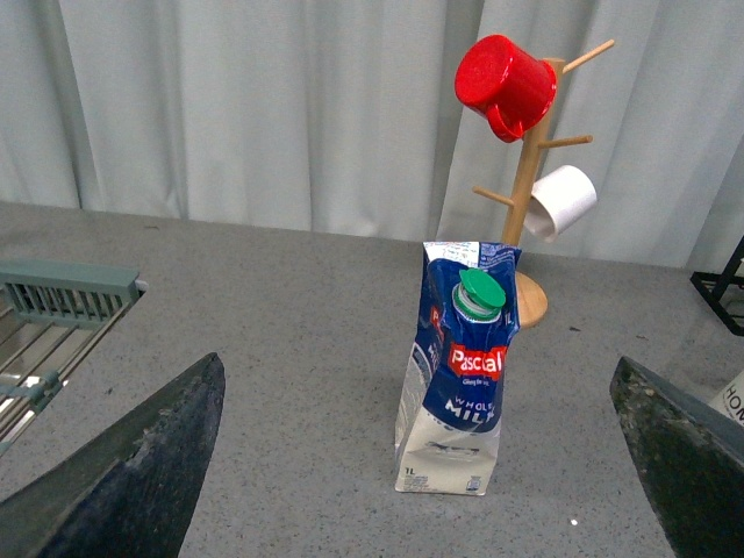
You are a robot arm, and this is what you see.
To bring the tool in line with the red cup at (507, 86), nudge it right.
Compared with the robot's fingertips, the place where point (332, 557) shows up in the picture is lower.
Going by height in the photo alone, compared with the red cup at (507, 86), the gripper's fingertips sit lower.
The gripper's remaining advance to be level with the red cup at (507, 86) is 0.361 m.
